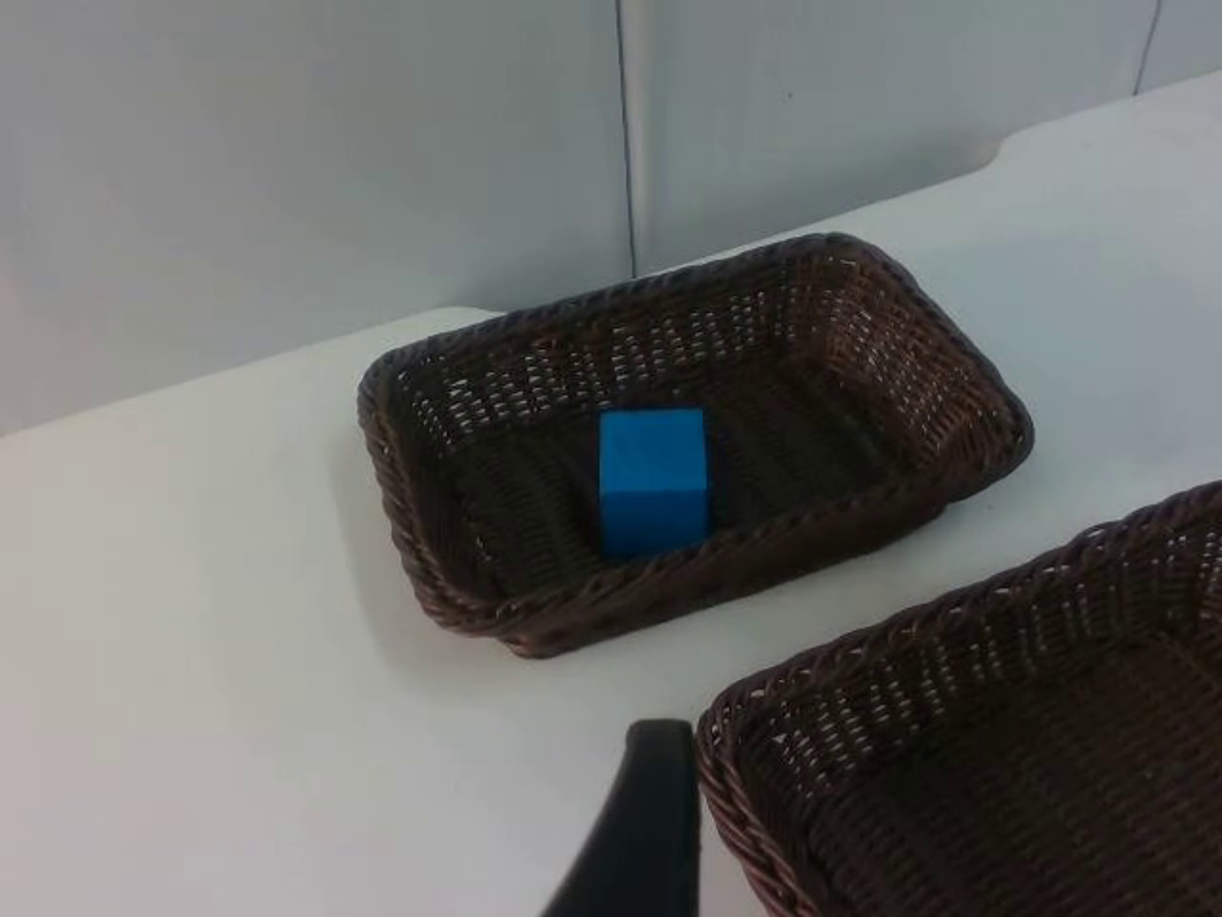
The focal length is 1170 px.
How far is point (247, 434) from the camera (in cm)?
66.5
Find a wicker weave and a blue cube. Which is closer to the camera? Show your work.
Wicker weave: at (854, 415), depth ≈ 62.5 cm
Blue cube: at (652, 449), depth ≈ 54.1 cm
Comparison: 54.1 < 62.5
Closer to the camera: blue cube
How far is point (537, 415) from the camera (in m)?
0.631
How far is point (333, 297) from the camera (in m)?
0.700
